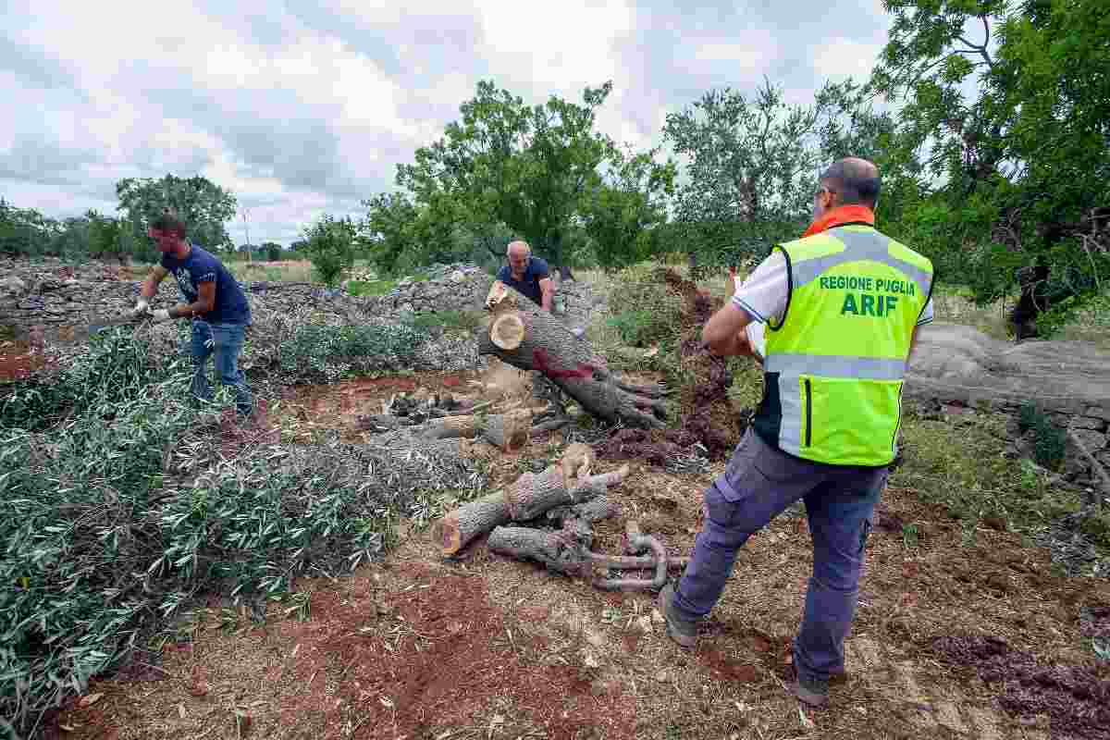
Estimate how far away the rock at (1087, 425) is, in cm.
398.6
